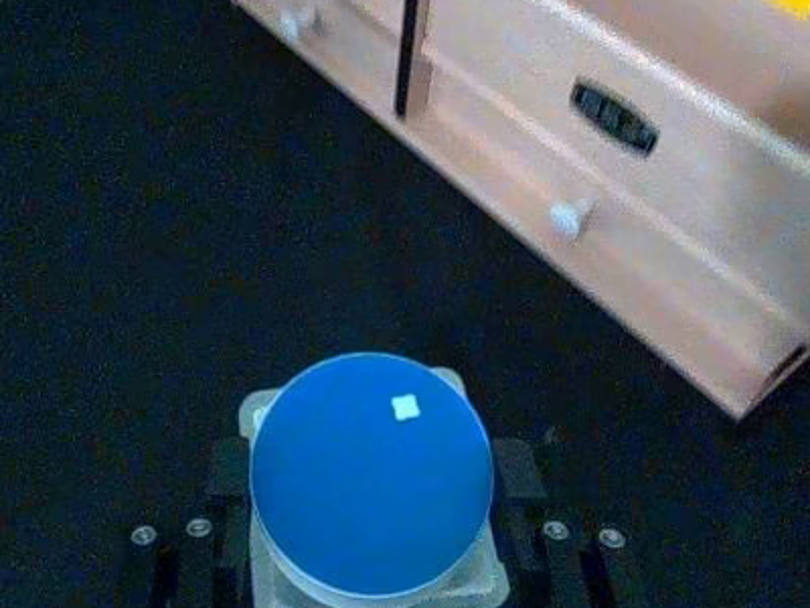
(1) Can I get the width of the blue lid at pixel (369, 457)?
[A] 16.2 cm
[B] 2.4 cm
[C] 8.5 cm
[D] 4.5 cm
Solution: D
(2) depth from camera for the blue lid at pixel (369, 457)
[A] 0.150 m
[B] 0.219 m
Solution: A
